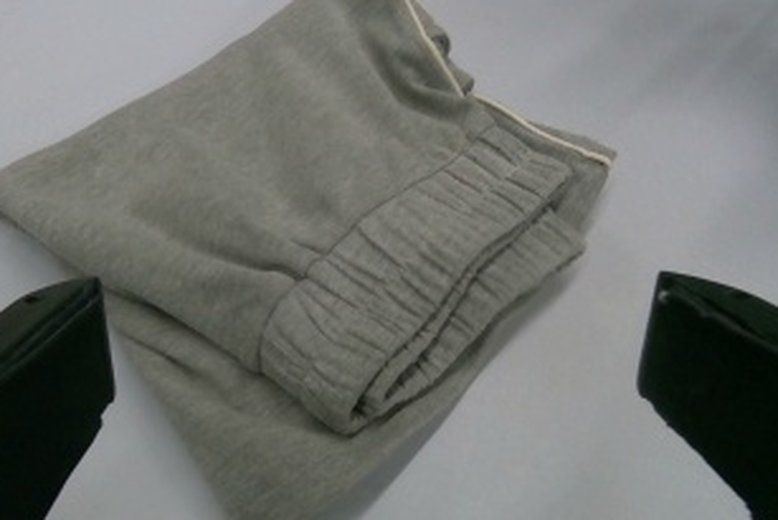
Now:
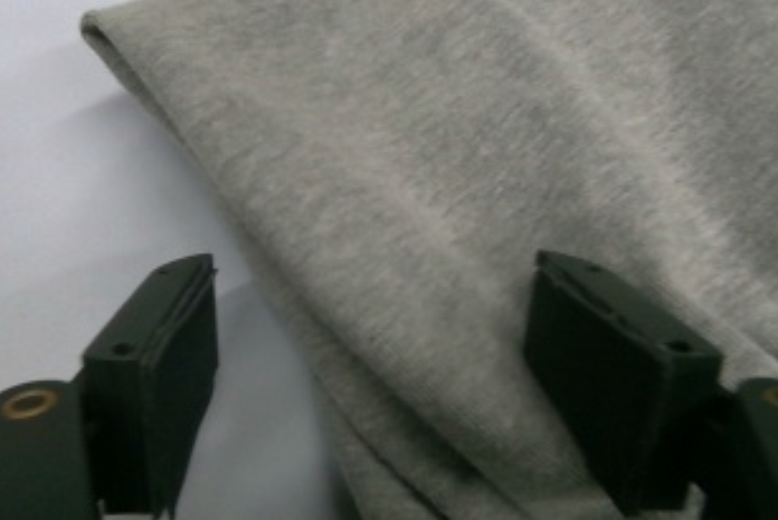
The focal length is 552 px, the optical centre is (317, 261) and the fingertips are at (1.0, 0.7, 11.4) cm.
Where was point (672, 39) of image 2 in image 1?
[267, 125]
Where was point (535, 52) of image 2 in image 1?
[195, 148]
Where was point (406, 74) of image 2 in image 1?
[137, 173]
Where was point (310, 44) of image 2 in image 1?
[85, 173]
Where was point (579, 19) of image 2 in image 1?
[224, 127]
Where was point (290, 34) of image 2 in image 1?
[73, 171]
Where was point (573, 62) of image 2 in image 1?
[219, 148]
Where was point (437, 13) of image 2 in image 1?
[149, 142]
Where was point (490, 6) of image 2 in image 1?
[175, 133]
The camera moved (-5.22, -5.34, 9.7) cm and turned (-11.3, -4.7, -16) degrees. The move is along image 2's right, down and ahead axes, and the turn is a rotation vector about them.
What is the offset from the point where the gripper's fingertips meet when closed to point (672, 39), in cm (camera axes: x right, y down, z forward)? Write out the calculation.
Match in image 1: (267, 125)
Lens distortion: small
With the camera's turn undone = (267, 125) rotated by (11.3, 4.7, 16) degrees = (368, 1)
Parallax in x = 368 - 672 = -304 px
Pixels from centre = 368 - 317 = 51 px
Depth = (focal length × move right - pixels from centre × move ahead) / parallax = (552 × (-5.22) - 51 × 9.7) / (-304) = (-2881.44 - 494.7) / (-304) = -3376.14 / (-304) = 11.1 cm
Right of the camera = (x - centre x) × depth / focal length = (672 - 317) × 11.1 / 552 = 7.1 cm
Down from the camera = (y - centre y) × depth / focal length = (39 - 261) × 11.1 / 552 = -4.5 cm
From the fingertips = (right, down, depth) - fingertips = (7.1, -4.5, 11.1) - (1.0, 0.7, 11.4) = (6.1, -5.2, -0.3) cm
Would the fingertips close on that exact spot? no
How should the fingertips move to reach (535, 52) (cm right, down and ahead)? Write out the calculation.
Match in image 1: (195, 148)
Lens distortion: small
With the camera's turn undone = (195, 148) rotated by (11.3, 4.7, 16) degrees = (288, 6)
Parallax in x = 288 - 535 = -247 px
Pixels from centre = 288 - 317 = -29 px
Depth = (focal length × move right - pixels from centre × move ahead) / parallax = (552 × (-5.22) - (-29) × 9.7) / (-247) = (-2881.44 - (-281.3)) / (-247) = -2600.14 / (-247) = 10.5 cm
Right of the camera = (x - centre x) × depth / focal length = (535 - 317) × 10.5 / 552 = 4.1 cm
Down from the camera = (y - centre y) × depth / focal length = (52 - 261) × 10.5 / 552 = -4.0 cm
From the fingertips = (right, down, depth) - fingertips = (4.1, -4.0, 10.5) - (1.0, 0.7, 11.4) = (3.1, -4.7, -0.9) cm
Would the fingertips close on that exact spot? no
